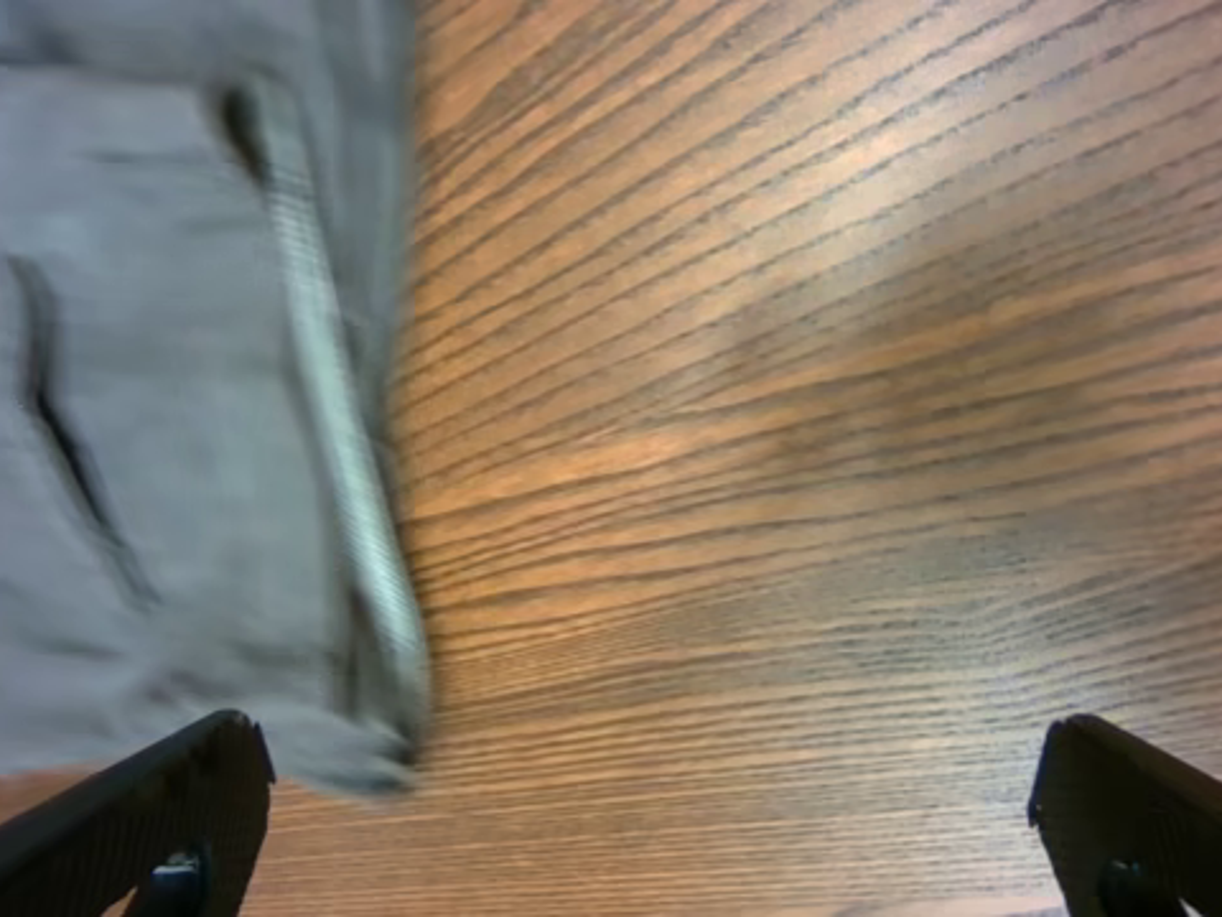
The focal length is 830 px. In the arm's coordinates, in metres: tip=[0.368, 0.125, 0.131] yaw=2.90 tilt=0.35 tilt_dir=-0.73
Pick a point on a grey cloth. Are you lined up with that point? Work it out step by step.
Grey cloth: at (95, 576)
Where the gripper would land: (814, 455)
Gap right in the picture ≈ -0.264 m
Gap up in the picture ≈ -0.069 m
Picture right, in the arm's axes = (cos(yaw), sin(yaw)) = (cos(2.90), sin(2.90)) = (-0.971, 0.239)
Picture up, in the arm's axes = (-sin(yaw), cos(yaw)) = (-0.239, -0.971)
Move = gap right × picture right + gap up × picture up = -0.264 × (-0.971, 0.239) + (-0.069) × (-0.239, -0.971) = (0.273, 0.004) m
Target = tip + move = (0.368, 0.125) + (0.273, 0.004) = (0.641, 0.129) m
Length of the move = √(0.273² + 0.004²) = 0.273 m
Lined up (within 0.02 m)? 0.273 ≥ 0.02, so no
